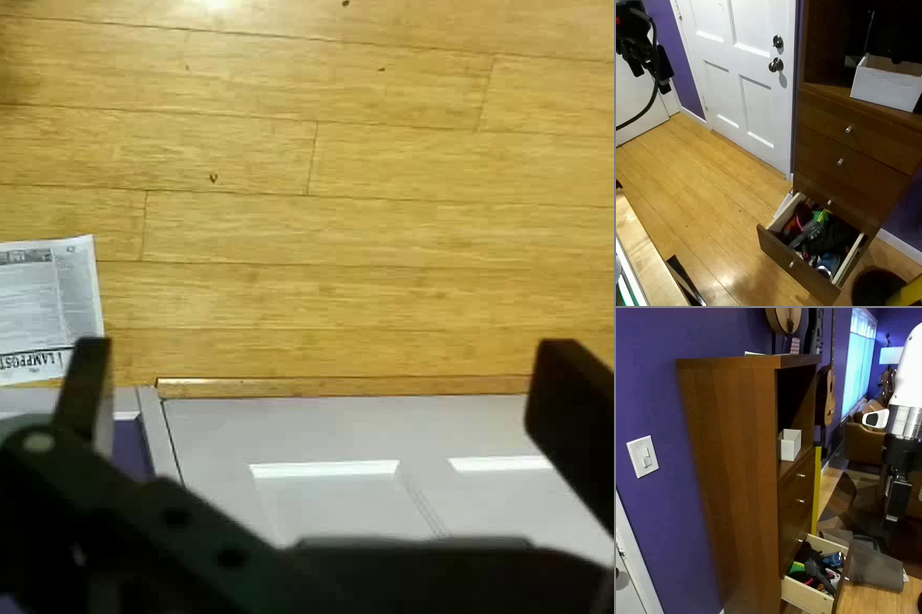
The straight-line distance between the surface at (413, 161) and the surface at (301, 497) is 0.6m.
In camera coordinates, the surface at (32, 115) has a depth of 1.2m.
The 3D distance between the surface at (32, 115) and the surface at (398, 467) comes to 0.9m.
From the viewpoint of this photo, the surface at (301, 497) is 1.3m away.
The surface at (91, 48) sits 1.2m from the camera.
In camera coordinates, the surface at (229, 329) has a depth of 1.5m.
